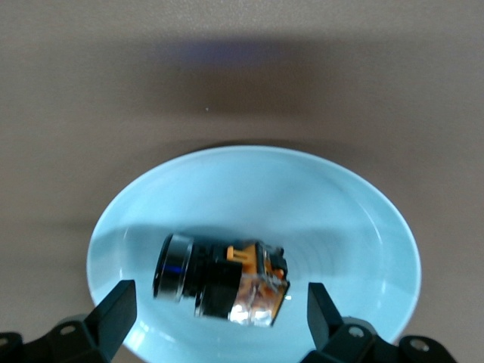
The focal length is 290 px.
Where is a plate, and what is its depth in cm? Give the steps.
Location: (345, 238)
Opposite edges: (88, 254), (417, 254)
Apparent size = 417 - 88 = 329 px
Actual size ≈ 17.7 cm
Distance from the camera = focal length · actual size / apparent size = 290 · 17.7 / 329 = 15.6 cm
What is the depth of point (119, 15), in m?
0.125
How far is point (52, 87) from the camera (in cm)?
13.9
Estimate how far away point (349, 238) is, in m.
0.165
